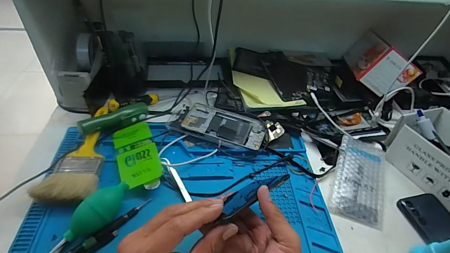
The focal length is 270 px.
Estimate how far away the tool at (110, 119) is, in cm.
54.4
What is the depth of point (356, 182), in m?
0.491
